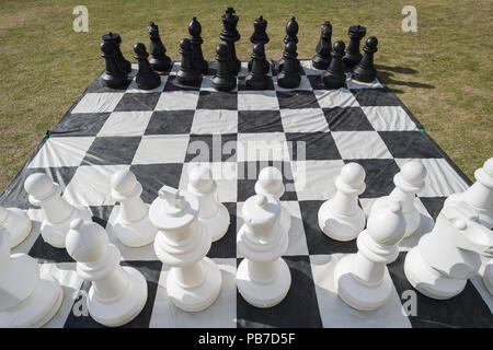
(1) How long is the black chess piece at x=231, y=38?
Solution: 0.55 m.
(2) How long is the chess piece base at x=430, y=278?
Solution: 0.25 m.
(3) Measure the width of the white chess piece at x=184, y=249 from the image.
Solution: 0.20 m.
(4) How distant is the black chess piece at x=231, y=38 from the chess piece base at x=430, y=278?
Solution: 2.31 m.
